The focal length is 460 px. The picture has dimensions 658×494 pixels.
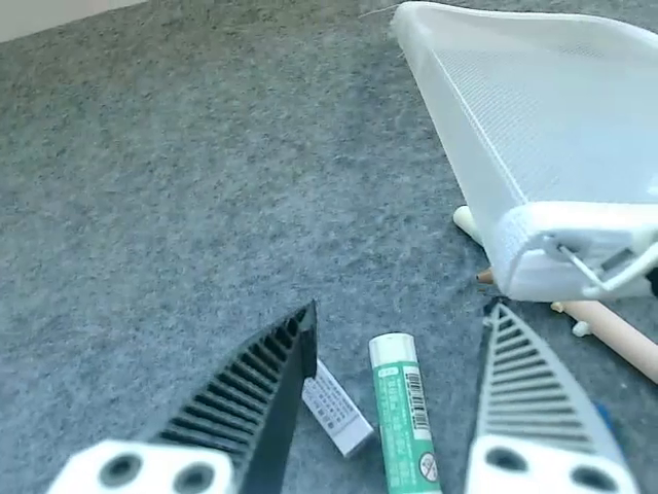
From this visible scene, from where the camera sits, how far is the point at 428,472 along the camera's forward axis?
0.563 ft

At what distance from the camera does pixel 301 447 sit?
0.20 m

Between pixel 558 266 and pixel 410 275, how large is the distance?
101 mm

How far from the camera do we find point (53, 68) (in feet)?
1.22

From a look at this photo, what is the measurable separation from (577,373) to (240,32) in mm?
325

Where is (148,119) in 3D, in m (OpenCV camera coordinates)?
(-0.126, -0.088, 0.322)

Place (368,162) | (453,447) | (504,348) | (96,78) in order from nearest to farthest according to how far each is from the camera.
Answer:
(504,348) → (453,447) → (368,162) → (96,78)

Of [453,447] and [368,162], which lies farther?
[368,162]

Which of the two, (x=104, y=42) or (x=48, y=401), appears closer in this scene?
(x=48, y=401)

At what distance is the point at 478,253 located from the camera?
0.750 ft

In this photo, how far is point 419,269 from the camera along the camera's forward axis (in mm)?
229

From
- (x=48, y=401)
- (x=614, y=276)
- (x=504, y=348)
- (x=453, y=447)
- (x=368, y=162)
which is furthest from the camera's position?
(x=368, y=162)

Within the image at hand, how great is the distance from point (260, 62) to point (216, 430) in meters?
0.30

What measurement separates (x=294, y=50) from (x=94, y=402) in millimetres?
260

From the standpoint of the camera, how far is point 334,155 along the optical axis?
27.9 centimetres

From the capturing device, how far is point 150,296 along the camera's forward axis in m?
0.25

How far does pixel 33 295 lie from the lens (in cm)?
25.9

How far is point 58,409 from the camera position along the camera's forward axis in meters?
0.22

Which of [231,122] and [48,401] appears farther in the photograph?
[231,122]

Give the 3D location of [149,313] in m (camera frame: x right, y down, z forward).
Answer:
(-0.094, 0.034, 0.241)

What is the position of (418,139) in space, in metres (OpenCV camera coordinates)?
(0.052, -0.064, 0.275)

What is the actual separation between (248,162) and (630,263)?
0.22 meters

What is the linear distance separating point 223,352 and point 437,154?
0.16m
